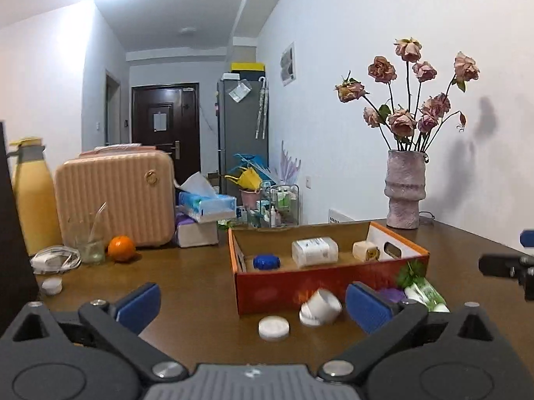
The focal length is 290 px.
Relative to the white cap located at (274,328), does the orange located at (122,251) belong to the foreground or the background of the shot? the background
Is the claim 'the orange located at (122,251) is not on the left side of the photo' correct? no
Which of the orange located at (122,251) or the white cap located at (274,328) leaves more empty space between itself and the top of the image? the white cap
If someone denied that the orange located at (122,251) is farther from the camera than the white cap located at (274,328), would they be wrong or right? wrong
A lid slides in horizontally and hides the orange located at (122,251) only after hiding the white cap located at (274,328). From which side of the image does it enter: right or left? right
